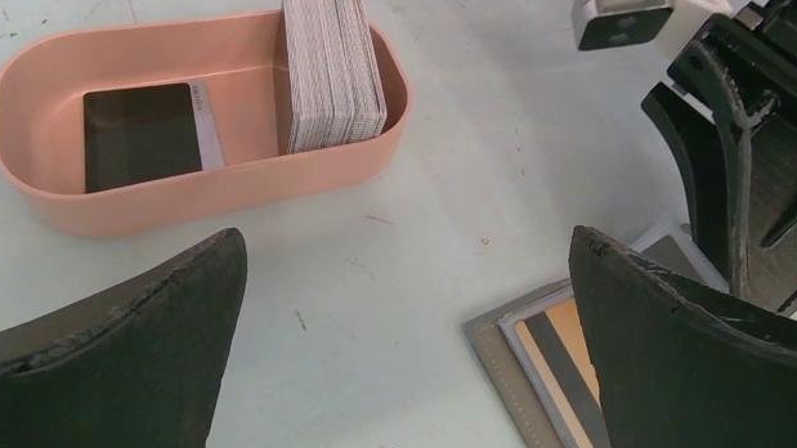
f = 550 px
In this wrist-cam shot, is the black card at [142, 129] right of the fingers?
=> no
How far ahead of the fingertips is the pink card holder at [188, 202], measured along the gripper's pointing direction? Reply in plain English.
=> The pink card holder at [188, 202] is 71 millimeters ahead.
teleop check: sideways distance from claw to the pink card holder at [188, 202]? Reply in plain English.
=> 101 millimeters to the left to line up with the pink card holder at [188, 202].
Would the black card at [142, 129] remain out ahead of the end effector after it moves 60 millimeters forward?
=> yes
